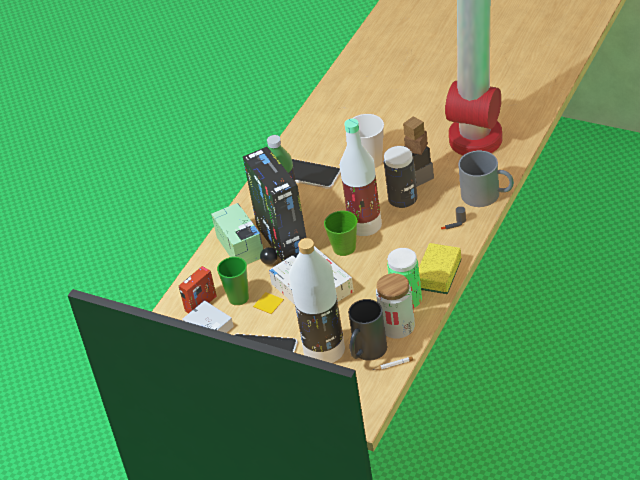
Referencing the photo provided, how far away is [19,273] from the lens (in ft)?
15.260

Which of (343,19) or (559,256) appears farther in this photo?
(343,19)

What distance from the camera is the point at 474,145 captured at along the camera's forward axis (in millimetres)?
3672

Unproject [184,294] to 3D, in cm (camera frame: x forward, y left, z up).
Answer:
(338.9, 29.3, -11.8)

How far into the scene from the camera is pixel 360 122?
369.6 cm

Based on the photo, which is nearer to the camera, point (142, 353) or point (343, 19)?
point (142, 353)

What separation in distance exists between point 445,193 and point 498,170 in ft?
0.494

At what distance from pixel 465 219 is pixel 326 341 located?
50.7 cm

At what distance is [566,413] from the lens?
13.205ft

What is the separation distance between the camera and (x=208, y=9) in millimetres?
5521

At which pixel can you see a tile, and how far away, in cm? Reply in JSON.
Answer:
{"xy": [268, 303], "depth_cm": 342.3}

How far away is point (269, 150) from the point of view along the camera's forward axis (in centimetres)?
346.7

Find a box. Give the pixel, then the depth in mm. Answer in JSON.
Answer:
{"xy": [210, 318], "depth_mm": 3374}

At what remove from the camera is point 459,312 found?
170.28 inches

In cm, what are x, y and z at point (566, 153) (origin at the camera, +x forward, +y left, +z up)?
(474.7, -74.7, 26.2)

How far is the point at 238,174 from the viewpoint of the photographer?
4.858 meters

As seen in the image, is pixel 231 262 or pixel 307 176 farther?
pixel 307 176

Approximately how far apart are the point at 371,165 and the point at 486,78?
37.8 cm

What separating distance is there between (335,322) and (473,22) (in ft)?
2.550
